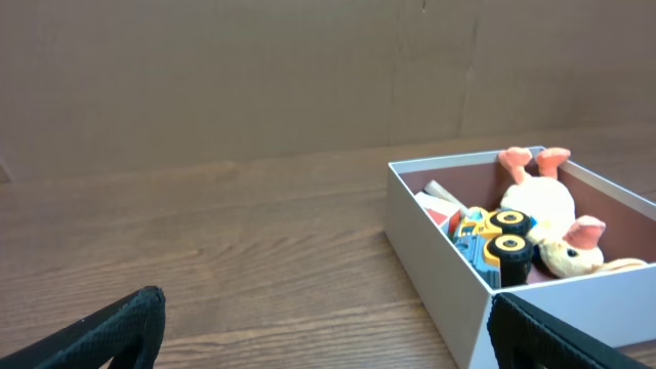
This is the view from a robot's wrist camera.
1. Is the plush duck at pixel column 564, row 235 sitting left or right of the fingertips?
Right, I think.
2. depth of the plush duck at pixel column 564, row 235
The plush duck at pixel column 564, row 235 sits about 312 mm away.
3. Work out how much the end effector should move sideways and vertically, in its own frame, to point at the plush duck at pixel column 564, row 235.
The alignment correction needed for the plush duck at pixel column 564, row 235 in the tool frame is 223 mm to the right and 107 mm down.
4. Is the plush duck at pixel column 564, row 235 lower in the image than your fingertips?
No.
